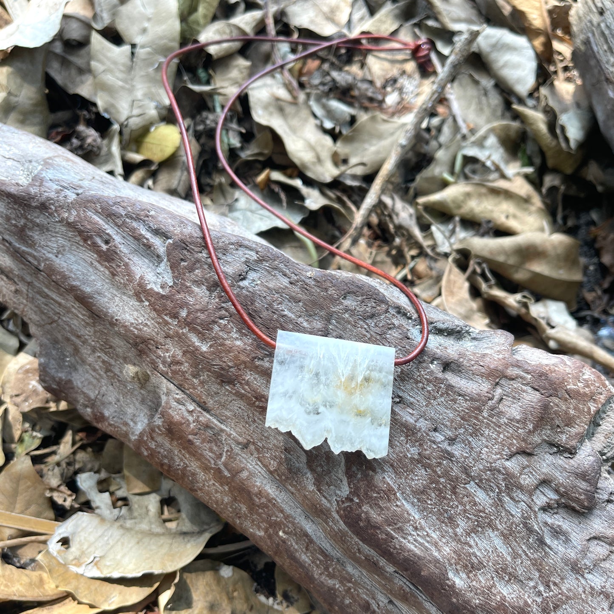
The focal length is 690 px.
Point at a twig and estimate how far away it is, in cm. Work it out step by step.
Position in the image: (411, 134)
Opposite edges: (340, 248), (481, 29)
Size in pixels = √((481 − 340)² + (248 − 29)²) = 260 px
True size ≈ 12.5 cm
Depth = focal length × true size ÷ size in pixels = 690 × 12.5 ÷ 260 = 33.2 cm
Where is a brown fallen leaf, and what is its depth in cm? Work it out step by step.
Position in the image: (494, 204)
Opposite edges: (417, 198), (547, 212)
Size in pixels = √((547 − 417)² + (212 − 198)²) = 131 px
True size ≈ 6.5 cm
Depth = focal length × true size ÷ size in pixels = 690 × 6.5 ÷ 131 = 34.2 cm
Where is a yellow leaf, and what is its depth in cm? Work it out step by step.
Position in the image: (159, 142)
Opposite edges: (140, 154), (179, 130)
Size in pixels = √((179 − 140)² + (154 − 130)²) = 46 px
True size ≈ 2.1 cm
Depth = focal length × true size ÷ size in pixels = 690 × 2.1 ÷ 46 = 31.5 cm
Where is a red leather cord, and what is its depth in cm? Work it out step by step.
Position in the image: (191, 167)
Opposite edges: (258, 37), (395, 363)
Size in pixels = √((395 − 258)² + (363 − 37)²) = 354 px
True size ≈ 15.5 cm
Depth = focal length × true size ÷ size in pixels = 690 × 15.5 ÷ 354 = 30.2 cm
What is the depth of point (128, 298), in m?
0.256
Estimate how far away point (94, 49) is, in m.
0.318
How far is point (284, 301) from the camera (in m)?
0.253
